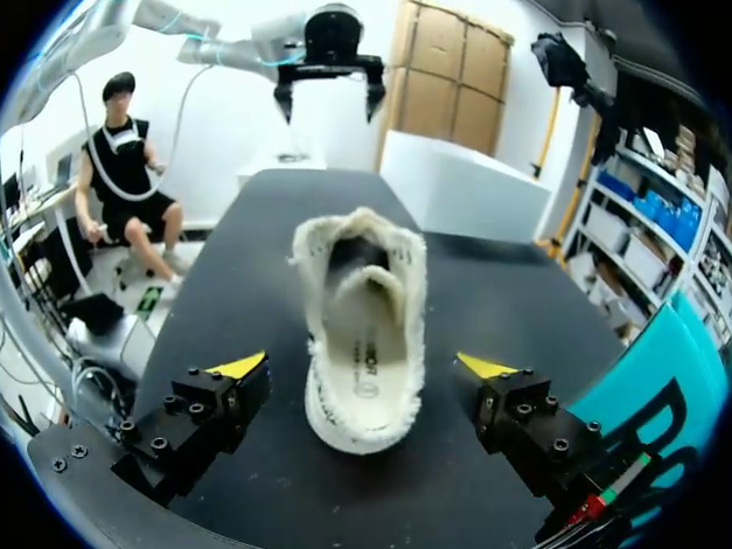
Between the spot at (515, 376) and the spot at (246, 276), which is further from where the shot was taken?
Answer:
It would be the spot at (246, 276).
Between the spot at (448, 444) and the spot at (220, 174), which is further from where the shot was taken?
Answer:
It would be the spot at (220, 174).
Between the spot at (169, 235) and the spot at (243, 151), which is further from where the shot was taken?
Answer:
It would be the spot at (243, 151).
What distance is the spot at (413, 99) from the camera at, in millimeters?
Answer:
The spot at (413, 99) sits about 1157 millimetres away.
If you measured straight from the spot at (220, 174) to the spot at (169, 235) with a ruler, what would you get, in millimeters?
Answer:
The distance is about 545 millimetres.
